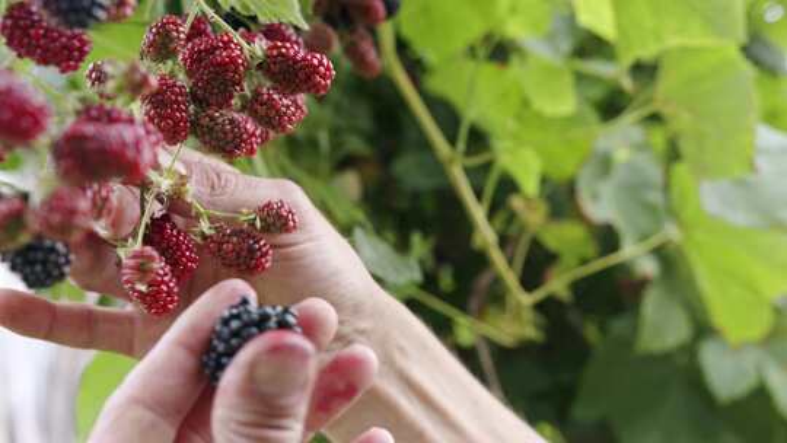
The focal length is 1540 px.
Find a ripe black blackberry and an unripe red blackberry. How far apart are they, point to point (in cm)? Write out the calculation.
Ripe black blackberry: at (242, 332), depth ≈ 36.8 cm
Unripe red blackberry: at (104, 152), depth ≈ 31.7 cm
Difference across the image ≈ 4.7 cm
Depth difference = 36.8 − 31.7 = 5.1 cm
Distance = √(difference across the image² + depth difference²) = √(4.7² + 5.1²) = 6.9 cm
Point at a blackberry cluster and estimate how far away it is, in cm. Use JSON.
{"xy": [230, 83], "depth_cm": 38.6}
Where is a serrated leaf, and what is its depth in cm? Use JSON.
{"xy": [730, 265], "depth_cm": 84.2}
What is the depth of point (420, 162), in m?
0.86
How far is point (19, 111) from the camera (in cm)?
31.5
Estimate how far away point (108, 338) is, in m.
0.54
